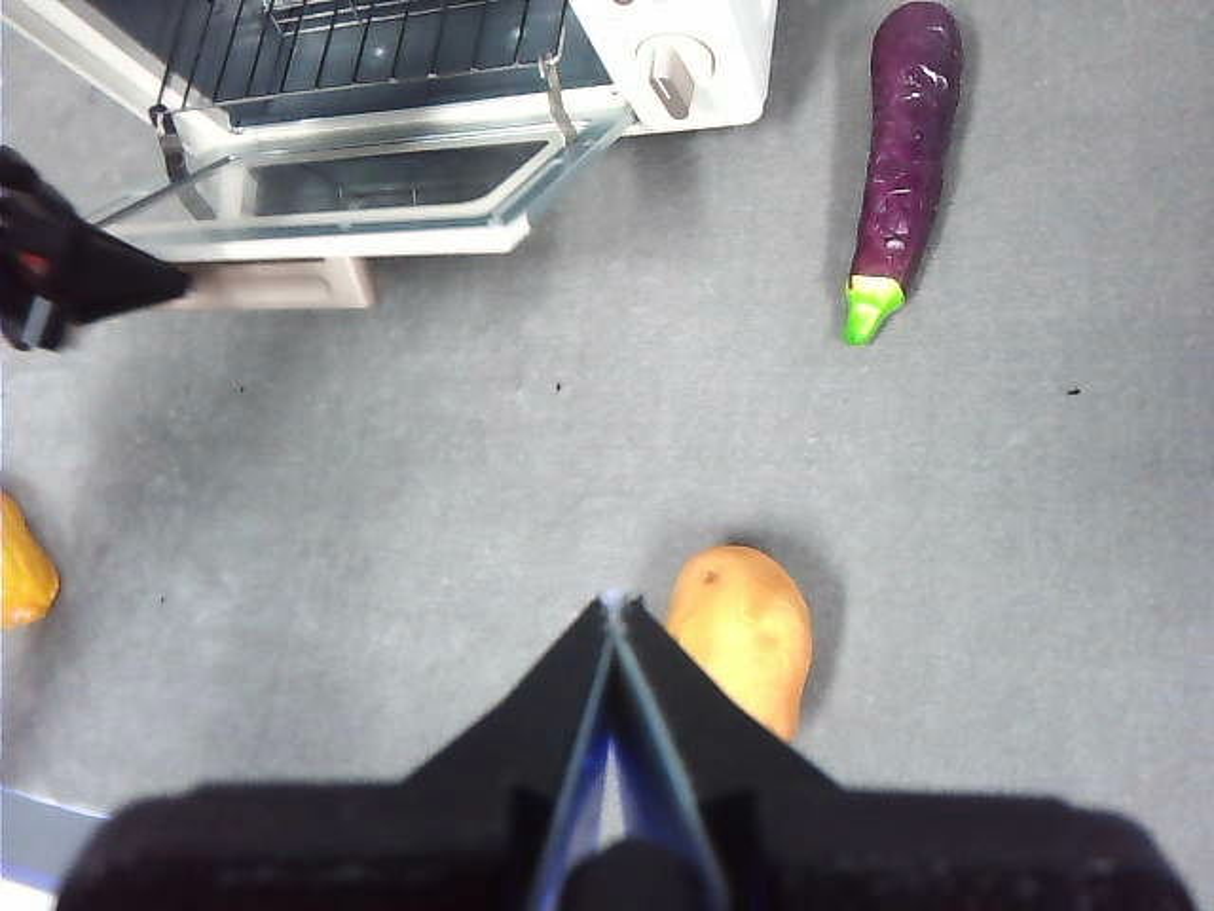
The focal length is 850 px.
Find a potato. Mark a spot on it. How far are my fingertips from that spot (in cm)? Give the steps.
Where the fingertips would meet: at (621, 618), depth ~ 13.4 cm
Potato: at (744, 636), depth ~ 34.6 cm
Ahead = object depth - fingertip depth = 34.6 - 13.4 = 21.2 cm
Right of the fingertips ~ 4.9 cm
Down from the fingertips ~ 4.8 cm
Total distance = sqrt(ahead**2 + right**2 + down**2) = sqrt(21.2**2 + 4.9**2 + 4.8**2) = 22.3 cm
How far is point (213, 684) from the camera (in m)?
0.49
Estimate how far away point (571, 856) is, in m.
0.09
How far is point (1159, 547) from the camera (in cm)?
35.5
